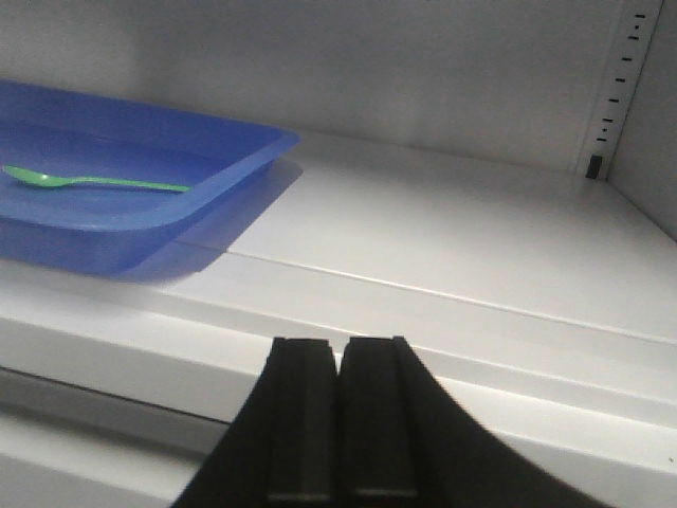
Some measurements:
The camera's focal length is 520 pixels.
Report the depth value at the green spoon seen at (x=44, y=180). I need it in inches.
11.7 inches.
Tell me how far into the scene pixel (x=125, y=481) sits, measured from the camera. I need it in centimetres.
20.5 centimetres.
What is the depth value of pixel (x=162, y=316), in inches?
7.8 inches.
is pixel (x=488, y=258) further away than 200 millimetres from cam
Yes.
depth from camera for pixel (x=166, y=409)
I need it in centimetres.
19.4 centimetres.
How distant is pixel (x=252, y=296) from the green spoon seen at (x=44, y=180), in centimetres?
16.1 centimetres.
